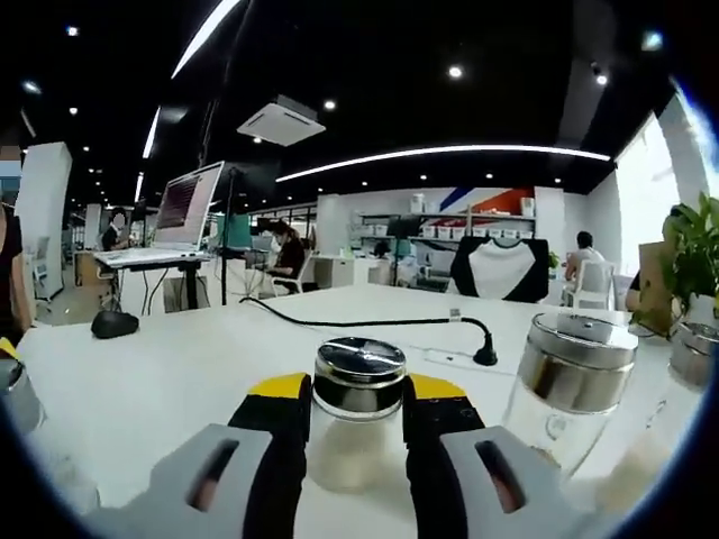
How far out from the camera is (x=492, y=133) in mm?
2846

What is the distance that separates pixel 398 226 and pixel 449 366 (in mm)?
3607

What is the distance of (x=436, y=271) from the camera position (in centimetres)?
415.1

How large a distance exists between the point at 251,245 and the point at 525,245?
5.483 feet

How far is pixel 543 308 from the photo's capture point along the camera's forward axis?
2.033 feet

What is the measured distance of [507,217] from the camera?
3973 mm

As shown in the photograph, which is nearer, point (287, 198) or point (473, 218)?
point (473, 218)

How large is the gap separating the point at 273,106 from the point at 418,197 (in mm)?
3674

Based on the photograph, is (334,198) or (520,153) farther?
(334,198)

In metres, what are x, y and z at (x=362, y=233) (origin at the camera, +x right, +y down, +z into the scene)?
(0.114, -0.840, 5.503)

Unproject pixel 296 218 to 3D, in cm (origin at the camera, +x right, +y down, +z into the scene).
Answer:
(-142.9, -117.9, 532.3)

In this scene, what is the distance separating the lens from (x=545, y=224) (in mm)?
3498

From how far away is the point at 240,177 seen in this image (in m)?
1.565

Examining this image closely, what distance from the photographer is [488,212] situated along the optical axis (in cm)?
427.2

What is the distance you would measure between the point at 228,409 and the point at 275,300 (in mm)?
457

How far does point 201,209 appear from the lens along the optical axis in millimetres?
484

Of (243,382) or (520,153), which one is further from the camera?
(520,153)
